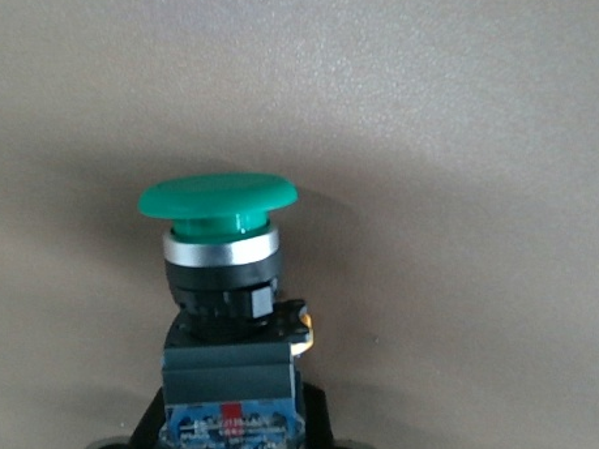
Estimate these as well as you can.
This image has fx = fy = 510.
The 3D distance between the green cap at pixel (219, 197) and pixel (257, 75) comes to 41 mm.
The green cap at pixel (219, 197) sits 114 mm from the camera.
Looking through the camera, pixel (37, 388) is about 154 mm away.
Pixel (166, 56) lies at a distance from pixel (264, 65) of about 27 mm.
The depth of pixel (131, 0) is 133 mm.
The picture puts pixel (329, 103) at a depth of 137 mm.
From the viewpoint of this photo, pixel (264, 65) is 135 mm away.
